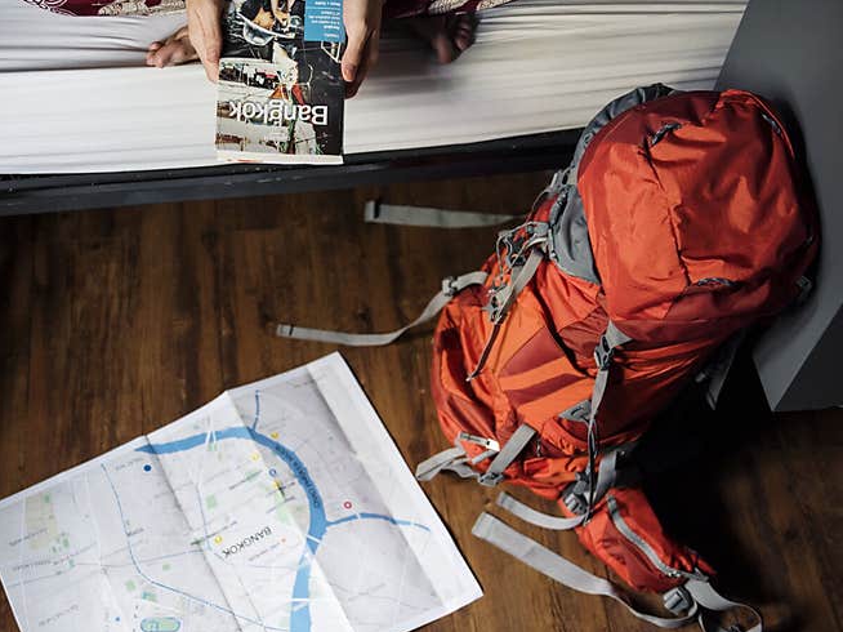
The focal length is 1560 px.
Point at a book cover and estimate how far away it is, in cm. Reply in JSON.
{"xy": [281, 76], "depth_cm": 176.2}
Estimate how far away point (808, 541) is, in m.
1.943
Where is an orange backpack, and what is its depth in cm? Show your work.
Pixel: (614, 329)
Opposite edges: (532, 565), (699, 93)
Apparent size = √((699 − 532)² + (565 − 93)²) = 501 px
Real size ≈ 56.4 cm
Depth = focal length × real size ÷ apparent size = 1560 × 56.4 ÷ 501 = 175.6 cm
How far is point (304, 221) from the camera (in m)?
2.223
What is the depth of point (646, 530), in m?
1.881
